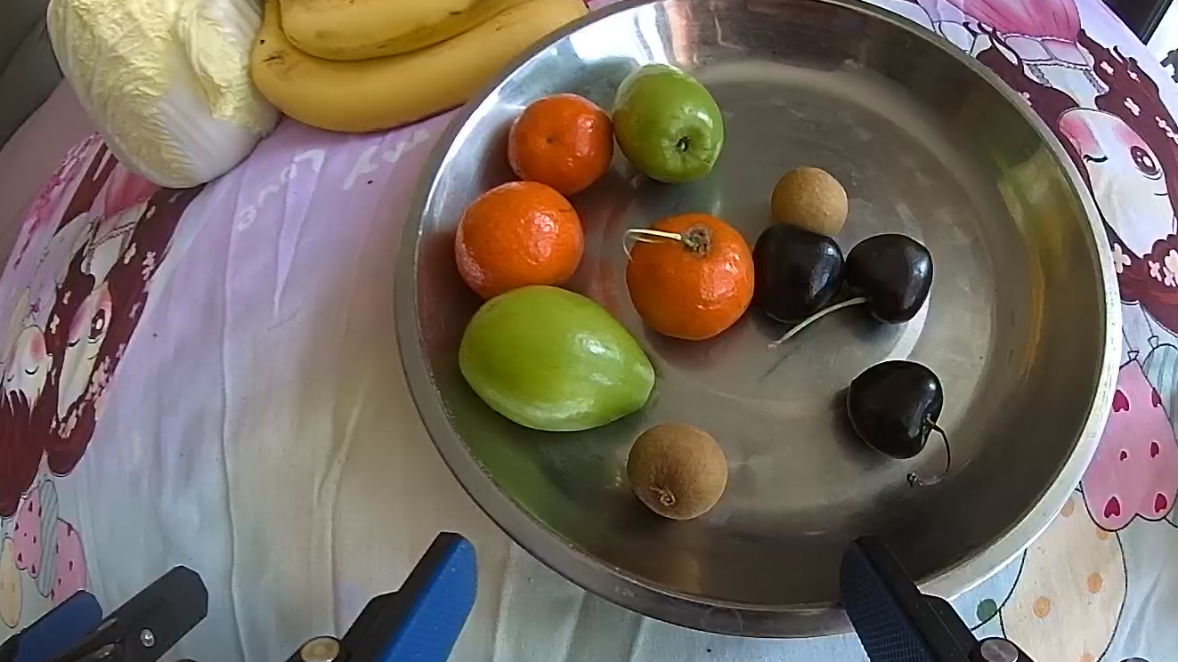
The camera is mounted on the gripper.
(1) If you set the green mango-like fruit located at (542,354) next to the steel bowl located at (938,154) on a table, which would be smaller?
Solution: green mango-like fruit
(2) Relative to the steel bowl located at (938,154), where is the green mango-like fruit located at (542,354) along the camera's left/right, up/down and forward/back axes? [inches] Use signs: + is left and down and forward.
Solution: [5.6, 3.4, -1.7]
